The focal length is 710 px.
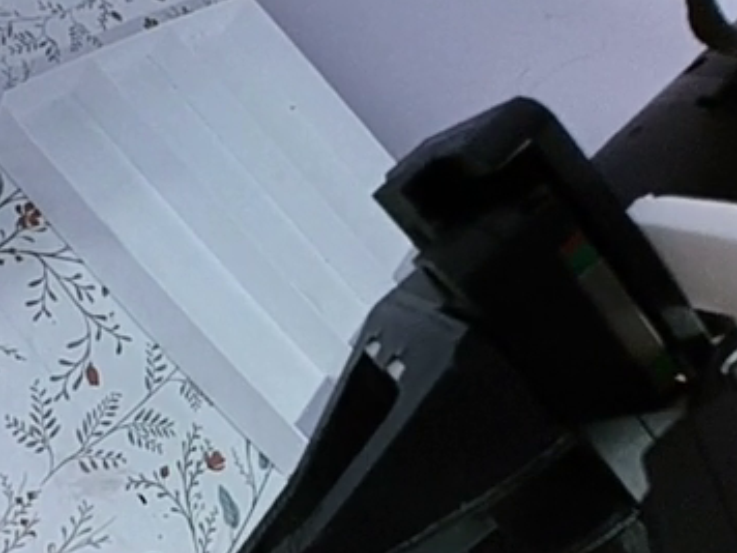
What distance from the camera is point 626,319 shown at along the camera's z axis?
9.8 centimetres

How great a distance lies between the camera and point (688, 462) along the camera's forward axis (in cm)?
6.1

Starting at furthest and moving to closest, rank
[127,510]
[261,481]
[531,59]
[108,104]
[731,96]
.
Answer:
1. [531,59]
2. [108,104]
3. [261,481]
4. [127,510]
5. [731,96]

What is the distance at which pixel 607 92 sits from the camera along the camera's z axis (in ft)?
1.867

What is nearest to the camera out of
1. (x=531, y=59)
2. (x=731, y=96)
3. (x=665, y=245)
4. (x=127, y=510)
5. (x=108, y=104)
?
(x=665, y=245)

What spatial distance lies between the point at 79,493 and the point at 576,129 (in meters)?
0.494

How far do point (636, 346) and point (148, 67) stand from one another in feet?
1.397

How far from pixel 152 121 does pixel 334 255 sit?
16.1cm

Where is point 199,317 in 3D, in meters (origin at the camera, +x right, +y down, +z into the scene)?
(-0.097, 0.023, 0.396)

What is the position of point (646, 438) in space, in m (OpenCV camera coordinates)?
(0.042, 0.024, 0.099)

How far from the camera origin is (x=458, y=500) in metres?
0.100

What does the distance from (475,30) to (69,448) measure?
457 millimetres

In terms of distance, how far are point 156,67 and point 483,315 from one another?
1.375ft

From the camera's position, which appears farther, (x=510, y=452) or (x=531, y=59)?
(x=531, y=59)

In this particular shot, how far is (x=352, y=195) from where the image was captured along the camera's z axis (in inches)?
22.15

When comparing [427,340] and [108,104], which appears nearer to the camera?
[427,340]

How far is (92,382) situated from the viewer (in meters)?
0.331

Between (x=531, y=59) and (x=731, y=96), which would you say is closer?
(x=731, y=96)

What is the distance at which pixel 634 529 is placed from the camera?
102mm

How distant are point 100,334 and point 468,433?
29.2 cm

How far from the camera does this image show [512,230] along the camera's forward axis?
0.098m

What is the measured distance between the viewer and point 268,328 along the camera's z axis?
43.0 cm

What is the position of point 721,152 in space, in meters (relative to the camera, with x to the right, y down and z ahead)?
(0.064, -0.023, 0.116)
